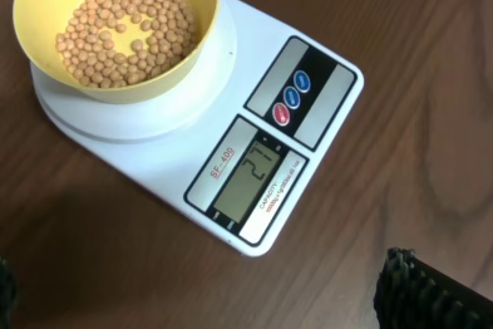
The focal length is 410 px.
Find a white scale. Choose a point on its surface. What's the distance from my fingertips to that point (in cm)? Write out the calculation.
Where the fingertips would meet: at (194, 279), depth ≈ 9.5 cm
White scale: at (218, 145), depth ≈ 26.3 cm
Ahead = object depth - fingertip depth = 26.3 - 9.5 = 16.8 cm
Right of the fingertips ≈ 1.4 cm
Down from the fingertips ≈ -2.7 cm
Total distance = √(ahead² + right² + down²) = √(16.8² + 1.4² + (-2.7)²) = 17.1 cm
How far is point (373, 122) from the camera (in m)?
0.29
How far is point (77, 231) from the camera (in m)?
0.27
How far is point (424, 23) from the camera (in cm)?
31.5
